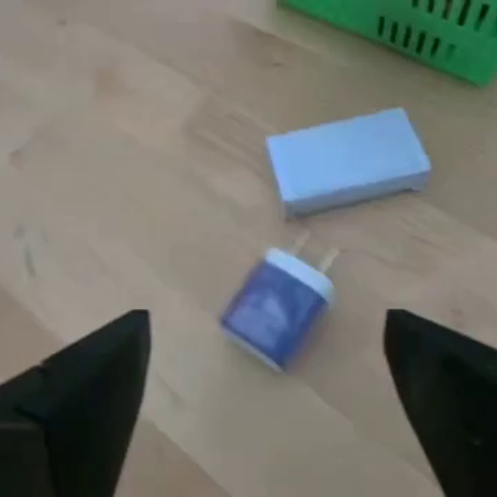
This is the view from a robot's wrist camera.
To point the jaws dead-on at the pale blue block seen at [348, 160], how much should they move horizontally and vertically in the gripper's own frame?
Right 0.040 m, up 0.026 m.
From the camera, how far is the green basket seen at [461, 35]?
0.190 m.
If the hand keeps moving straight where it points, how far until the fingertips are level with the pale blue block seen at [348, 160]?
0.091 m.
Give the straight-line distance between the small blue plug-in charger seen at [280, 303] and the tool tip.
0.044 m.
